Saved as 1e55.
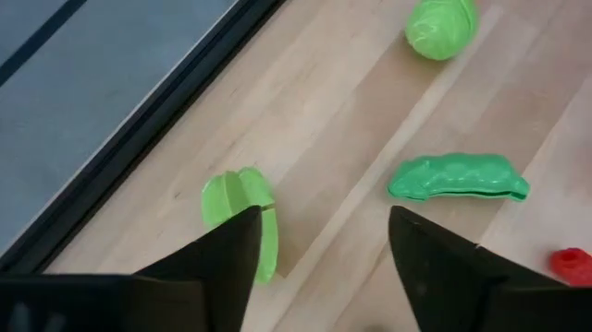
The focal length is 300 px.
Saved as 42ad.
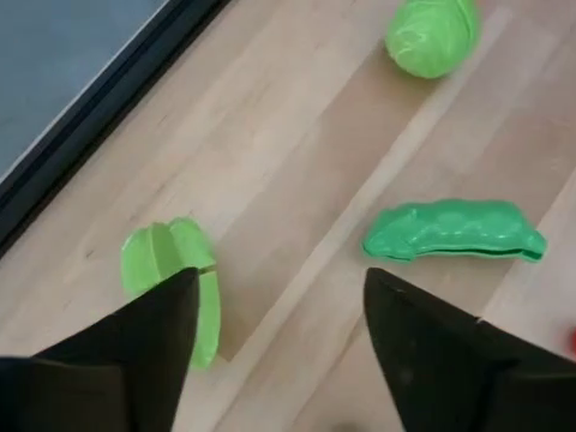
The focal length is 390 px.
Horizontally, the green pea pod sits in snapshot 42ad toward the right.
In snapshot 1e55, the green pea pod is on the right.
